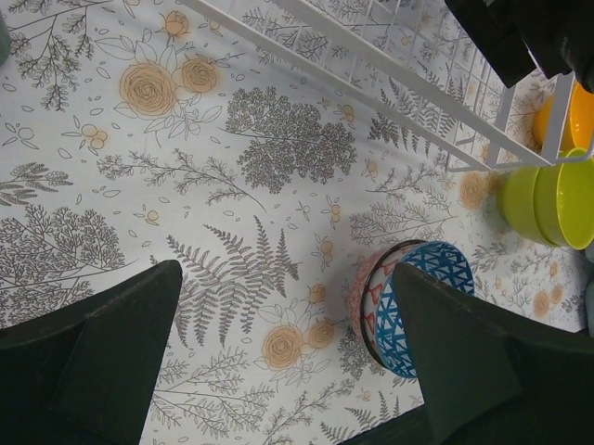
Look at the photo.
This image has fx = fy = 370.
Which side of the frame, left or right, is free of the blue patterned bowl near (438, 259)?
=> left
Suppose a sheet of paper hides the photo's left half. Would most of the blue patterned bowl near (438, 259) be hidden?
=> no
